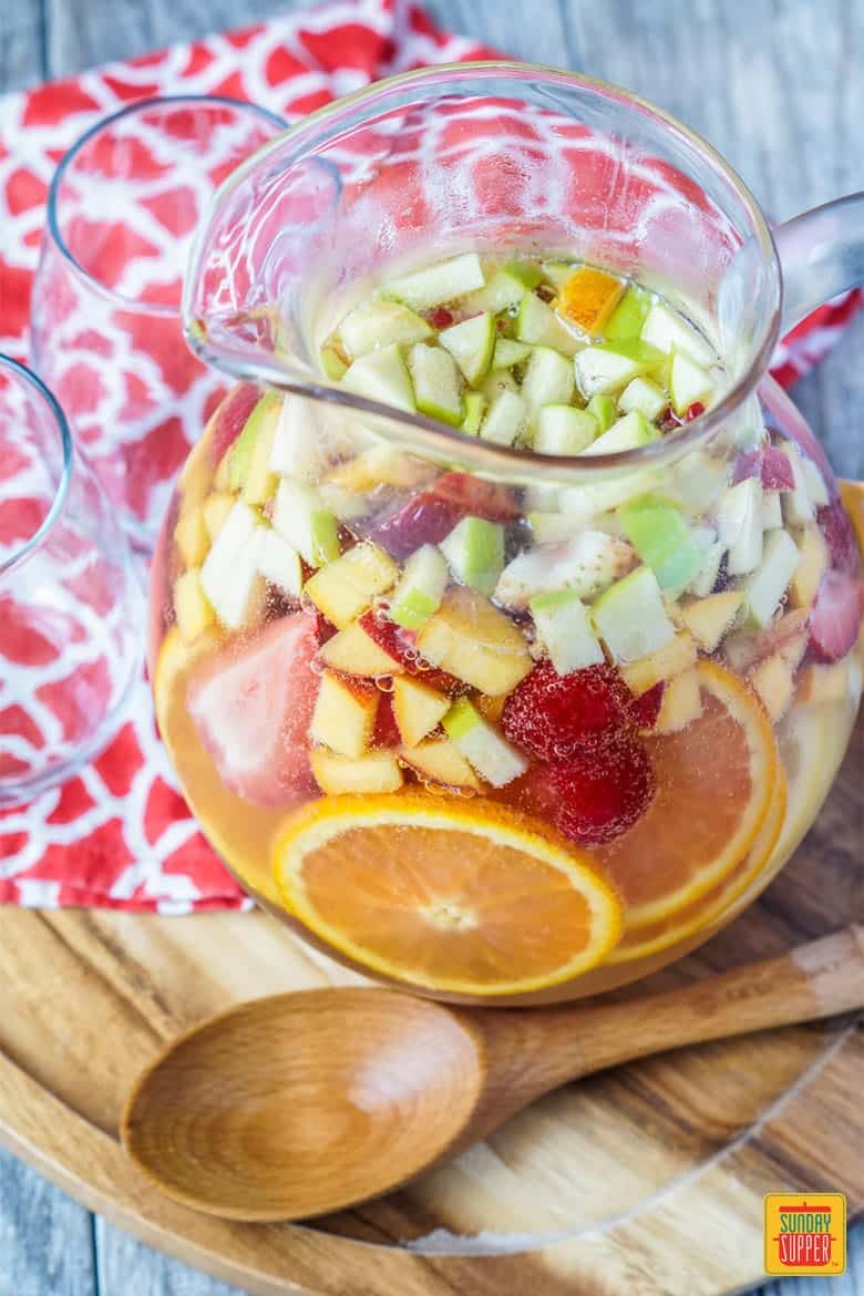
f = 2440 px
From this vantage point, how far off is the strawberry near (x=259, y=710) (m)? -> Roughly 0.491 m.
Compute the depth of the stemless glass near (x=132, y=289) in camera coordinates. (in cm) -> Roughly 68.8 cm.
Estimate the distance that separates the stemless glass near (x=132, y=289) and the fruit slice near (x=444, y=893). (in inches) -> Roughly 10.1 in.
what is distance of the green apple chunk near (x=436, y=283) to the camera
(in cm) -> Roughly 51.3 cm.
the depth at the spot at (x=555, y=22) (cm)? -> Roughly 78.9 cm.
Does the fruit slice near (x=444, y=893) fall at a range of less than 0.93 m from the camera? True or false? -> True.
